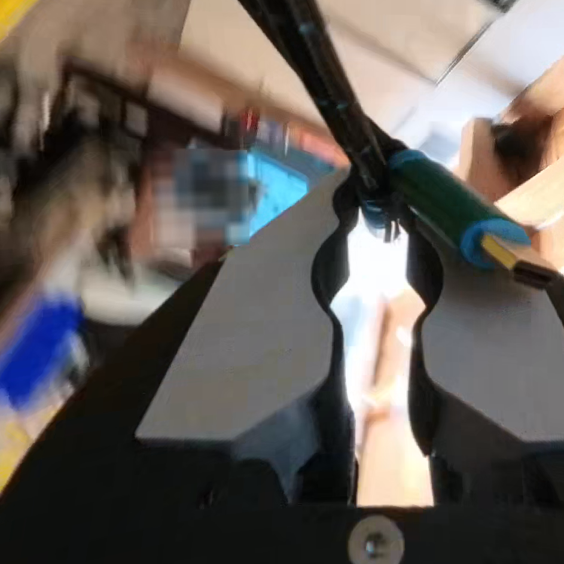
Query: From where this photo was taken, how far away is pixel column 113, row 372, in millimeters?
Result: 83 millimeters
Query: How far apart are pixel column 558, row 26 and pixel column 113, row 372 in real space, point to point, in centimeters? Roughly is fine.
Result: 461 centimeters
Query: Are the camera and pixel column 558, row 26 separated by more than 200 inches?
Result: nope
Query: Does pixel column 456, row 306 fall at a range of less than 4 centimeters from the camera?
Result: nope
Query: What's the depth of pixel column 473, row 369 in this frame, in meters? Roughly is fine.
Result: 0.07 meters
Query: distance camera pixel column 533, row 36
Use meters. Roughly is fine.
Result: 3.55 meters
